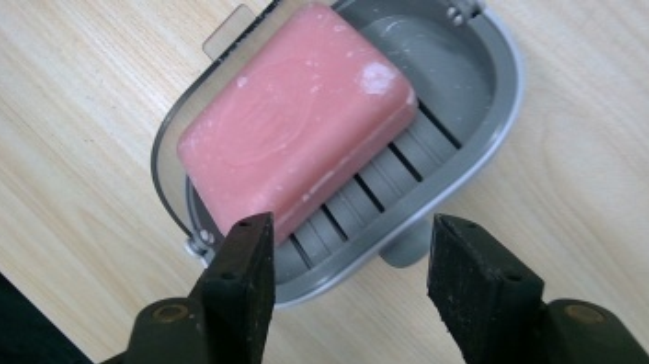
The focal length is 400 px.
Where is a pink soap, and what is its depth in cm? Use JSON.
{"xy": [315, 105], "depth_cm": 14.8}
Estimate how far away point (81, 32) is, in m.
0.191
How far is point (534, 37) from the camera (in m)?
0.163
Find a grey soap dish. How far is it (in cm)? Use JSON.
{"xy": [456, 59], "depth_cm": 16.3}
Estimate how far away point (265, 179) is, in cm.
15.3
